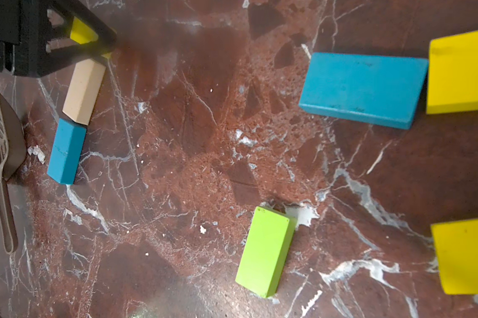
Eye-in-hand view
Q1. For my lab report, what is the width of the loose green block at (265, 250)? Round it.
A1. 3 centimeters

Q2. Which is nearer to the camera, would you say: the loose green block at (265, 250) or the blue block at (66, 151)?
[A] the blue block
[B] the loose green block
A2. B

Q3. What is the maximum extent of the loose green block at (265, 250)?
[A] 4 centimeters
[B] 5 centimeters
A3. B

